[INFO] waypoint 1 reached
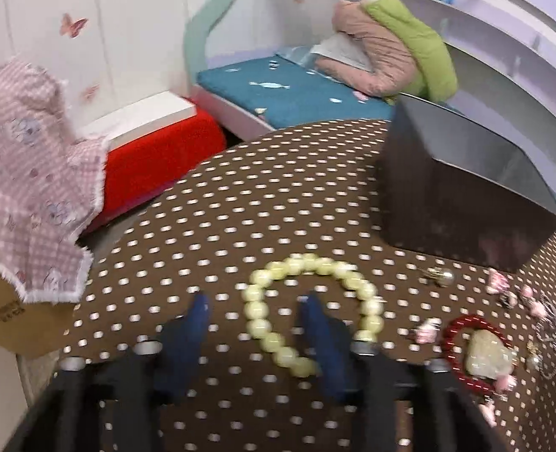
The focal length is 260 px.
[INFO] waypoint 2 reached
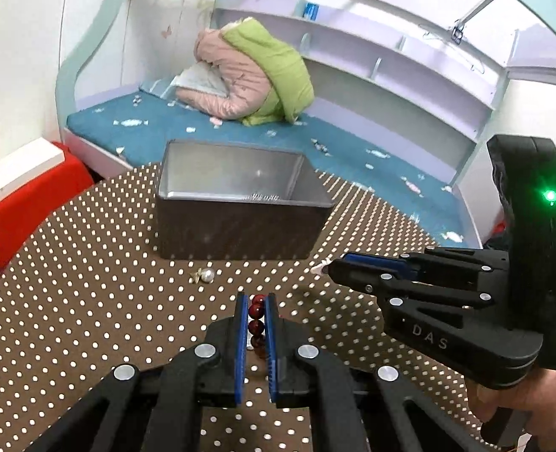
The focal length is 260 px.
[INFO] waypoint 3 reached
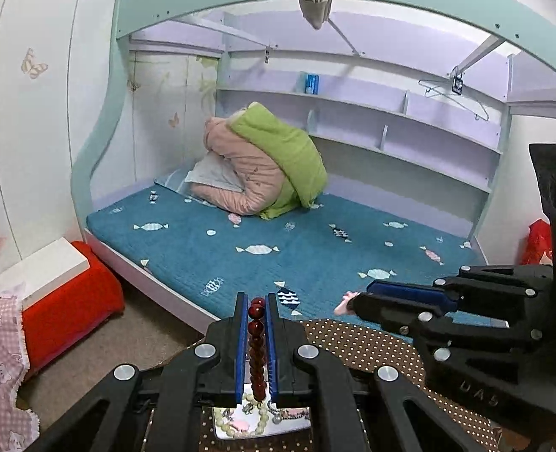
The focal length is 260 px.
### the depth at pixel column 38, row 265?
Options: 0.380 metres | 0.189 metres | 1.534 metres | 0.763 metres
0.763 metres

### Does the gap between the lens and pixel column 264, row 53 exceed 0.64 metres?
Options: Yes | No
Yes

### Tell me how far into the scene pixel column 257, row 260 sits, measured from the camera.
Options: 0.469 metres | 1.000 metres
1.000 metres

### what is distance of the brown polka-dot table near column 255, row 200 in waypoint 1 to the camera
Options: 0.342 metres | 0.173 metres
0.173 metres

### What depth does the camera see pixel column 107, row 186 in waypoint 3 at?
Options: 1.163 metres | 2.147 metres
1.163 metres

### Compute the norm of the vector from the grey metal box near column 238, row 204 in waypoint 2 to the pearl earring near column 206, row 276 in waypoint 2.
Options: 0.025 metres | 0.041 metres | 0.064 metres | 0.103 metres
0.064 metres

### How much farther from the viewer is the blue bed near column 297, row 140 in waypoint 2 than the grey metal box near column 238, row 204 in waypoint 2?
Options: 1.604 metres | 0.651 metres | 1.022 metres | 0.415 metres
1.022 metres

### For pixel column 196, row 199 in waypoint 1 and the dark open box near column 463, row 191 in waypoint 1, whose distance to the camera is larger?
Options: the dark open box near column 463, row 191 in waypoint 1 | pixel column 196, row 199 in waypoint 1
pixel column 196, row 199 in waypoint 1

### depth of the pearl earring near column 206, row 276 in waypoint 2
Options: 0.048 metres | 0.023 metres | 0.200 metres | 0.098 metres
0.200 metres

